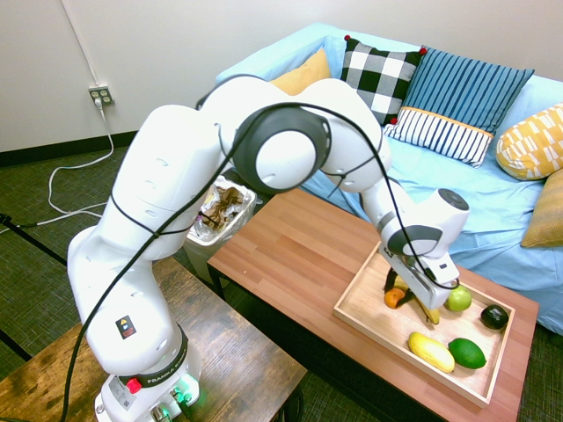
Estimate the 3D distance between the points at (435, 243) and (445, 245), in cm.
6.2
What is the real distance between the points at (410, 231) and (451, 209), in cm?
9.4
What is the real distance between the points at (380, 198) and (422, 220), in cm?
10.1
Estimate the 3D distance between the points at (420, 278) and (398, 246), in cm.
17.5
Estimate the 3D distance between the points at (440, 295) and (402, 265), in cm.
12.0
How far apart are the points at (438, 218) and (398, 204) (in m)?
0.081
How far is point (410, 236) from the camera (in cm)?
68.4
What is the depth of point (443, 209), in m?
0.696
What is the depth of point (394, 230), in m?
0.704
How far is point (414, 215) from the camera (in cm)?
70.1
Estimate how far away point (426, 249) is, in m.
0.707
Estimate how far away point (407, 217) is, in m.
0.701
